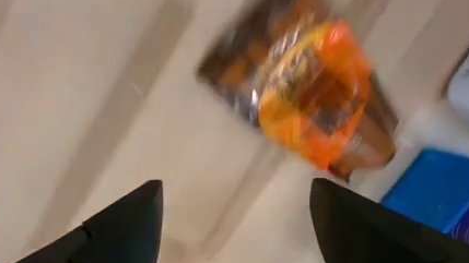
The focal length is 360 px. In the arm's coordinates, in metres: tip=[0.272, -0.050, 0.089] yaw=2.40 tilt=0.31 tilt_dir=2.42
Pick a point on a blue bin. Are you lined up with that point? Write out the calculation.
Blue bin: at (449, 181)
Going straight down, the gripper lands at: (177, 111)
Offset right in the picture ~ 0.182 m
Offset up in the picture ~ -0.058 m
Picture right, in the arm's axes = (cos(yaw), sin(yaw)) = (cos(2.40), sin(2.40)) = (-0.737, 0.675)
Picture up, in the arm's axes = (-sin(yaw), cos(yaw)) = (-0.675, -0.737)
Move = offset right * picture right + offset up * picture up = 0.182 * (-0.737, 0.675) + (-0.058) * (-0.675, -0.737) = (-0.095, 0.166) m
Goal = tip + move = (0.272, -0.050) + (-0.095, 0.166) = (0.177, 0.116) m
Length of the move = sqrt((-0.095)**2 + 0.166**2) = 0.191 m
Lined up (within 0.02 m)? 0.191 >= 0.02, so no
